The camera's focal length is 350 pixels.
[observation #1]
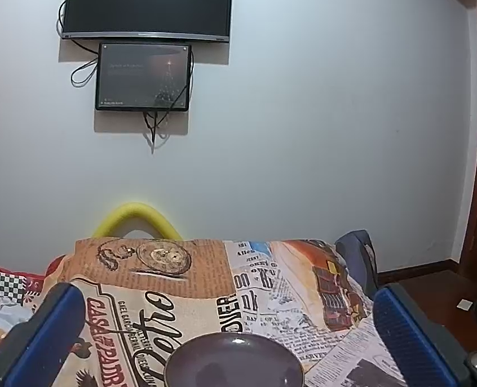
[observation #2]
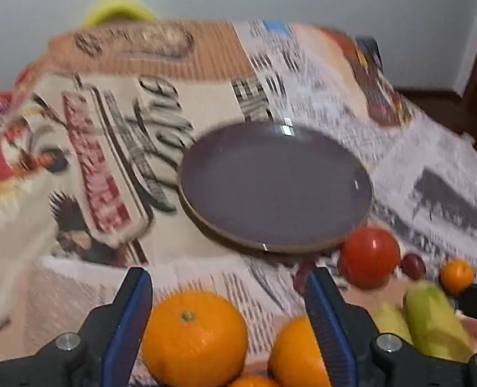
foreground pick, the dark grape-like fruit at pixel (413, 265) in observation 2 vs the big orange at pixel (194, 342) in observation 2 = The big orange
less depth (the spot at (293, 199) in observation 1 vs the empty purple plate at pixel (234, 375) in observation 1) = The empty purple plate at pixel (234, 375) in observation 1
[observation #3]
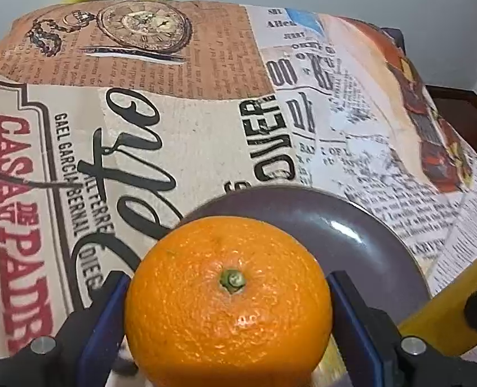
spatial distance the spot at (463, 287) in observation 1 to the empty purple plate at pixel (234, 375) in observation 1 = 6.8 feet
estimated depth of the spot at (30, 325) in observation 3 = 0.6 feet
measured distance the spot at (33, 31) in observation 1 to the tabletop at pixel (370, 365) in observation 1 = 5.5 feet
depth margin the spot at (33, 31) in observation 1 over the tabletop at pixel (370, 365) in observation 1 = 2.4 feet
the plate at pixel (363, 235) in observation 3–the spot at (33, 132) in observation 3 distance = 1.0 feet
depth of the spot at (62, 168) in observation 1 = 4.5 feet
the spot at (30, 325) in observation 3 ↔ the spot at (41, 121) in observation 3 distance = 0.7 feet
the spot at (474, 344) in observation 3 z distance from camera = 0.4 feet
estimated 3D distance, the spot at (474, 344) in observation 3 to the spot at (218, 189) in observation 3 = 0.7 feet
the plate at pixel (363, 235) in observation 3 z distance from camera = 0.8 feet
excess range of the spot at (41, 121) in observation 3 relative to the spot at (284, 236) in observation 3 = 0.6 feet
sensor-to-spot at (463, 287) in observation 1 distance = 6.1 feet
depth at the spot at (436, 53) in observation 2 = 5.7 feet
